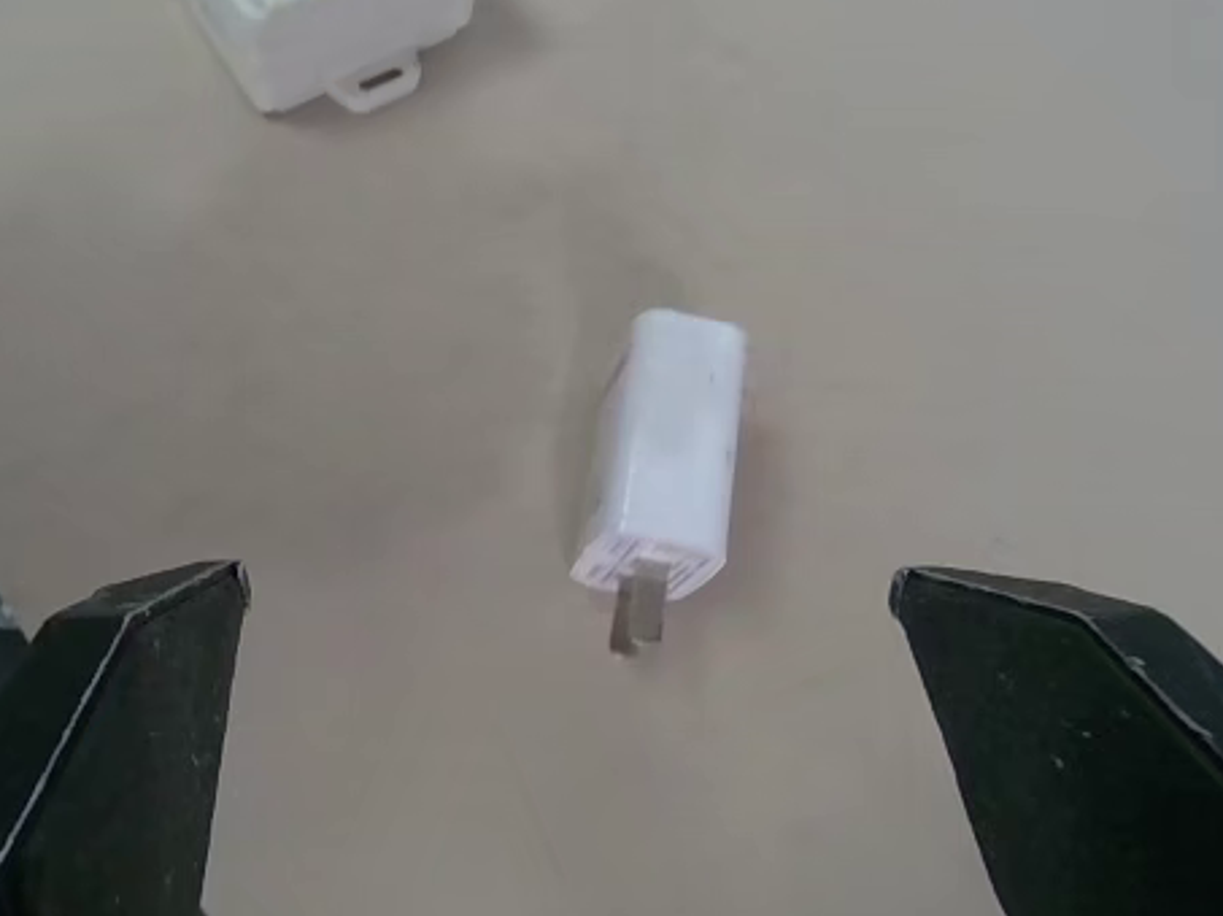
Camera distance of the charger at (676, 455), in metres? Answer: 0.189 metres
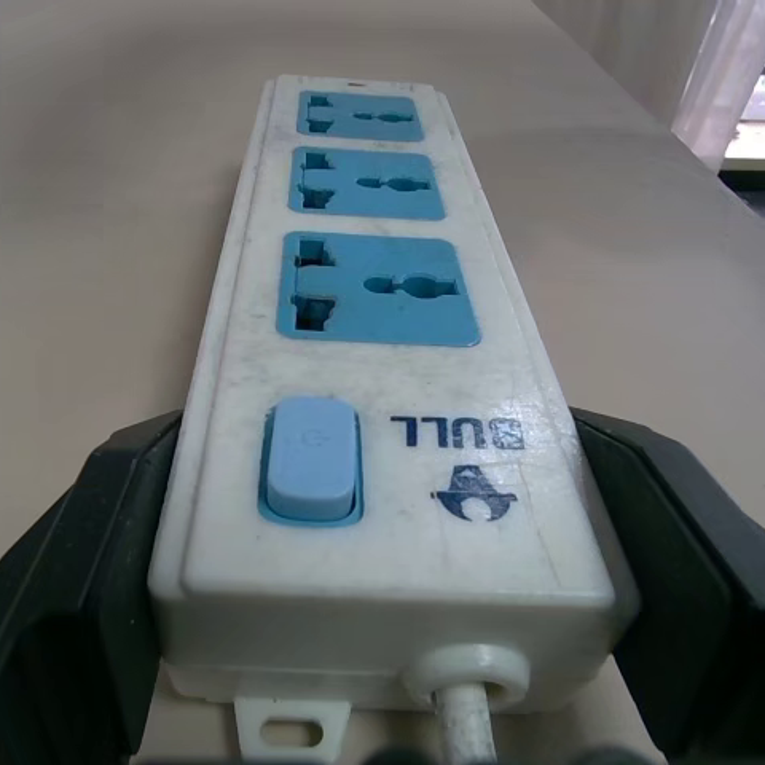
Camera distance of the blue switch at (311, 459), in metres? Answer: 0.077 metres
